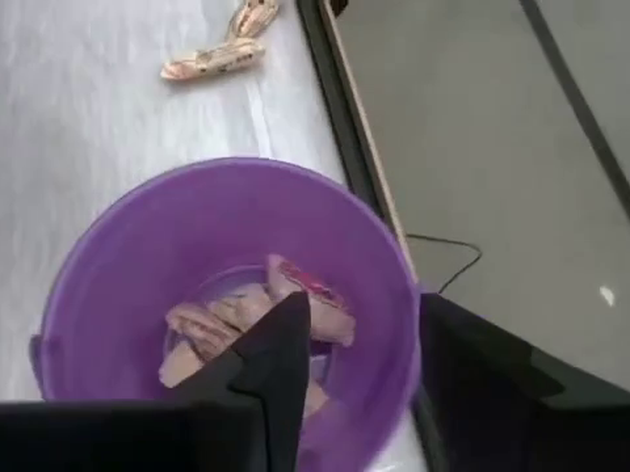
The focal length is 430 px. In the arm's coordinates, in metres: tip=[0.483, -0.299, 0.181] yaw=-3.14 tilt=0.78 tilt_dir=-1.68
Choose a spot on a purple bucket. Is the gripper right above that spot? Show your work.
Purple bucket: at (226, 210)
Going straight down, the gripper lands at: (311, 379)
Error right in the image ≈ -0.052 m
Error up in the image ≈ 0.074 m
Image right, in the arm's axes = (cos(yaw), sin(yaw)) = (cos(-3.14), sin(-3.14)) = (-1.000, -0.002)
Image up, in the arm's axes = (-sin(yaw), cos(yaw)) = (0.002, -1.000)
Move = error right * image right + error up * image up = -0.052 * (-1.000, -0.002) + 0.074 * (0.002, -1.000) = (0.052, -0.074) m
Target = tip + move = (0.483, -0.299) + (0.052, -0.074) = (0.535, -0.373) m
Distance to move = sqrt(0.052^2 + (-0.074)^2) = 0.090 m
Lined up (within 0.02 m)? 0.090 >= 0.02, so no
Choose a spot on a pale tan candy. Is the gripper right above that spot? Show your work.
Pale tan candy: at (235, 54)
Going straight down, the gripper lands at: (311, 379)
Error right in the image ≈ -0.067 m
Error up in the image ≈ 0.241 m
Image right, in the arm's axes = (cos(yaw), sin(yaw)) = (cos(-3.14), sin(-3.14)) = (-1.000, -0.002)
Image up, in the arm's axes = (-sin(yaw), cos(yaw)) = (0.002, -1.000)
Move = error right * image right + error up * image up = -0.067 * (-1.000, -0.002) + 0.241 * (0.002, -1.000) = (0.067, -0.241) m
Target = tip + move = (0.483, -0.299) + (0.067, -0.241) = (0.550, -0.540) m
Distance to move = sqrt(0.067^2 + (-0.241)^2) = 0.250 m
Lined up (within 0.02 m)? 0.250 >= 0.02, so no
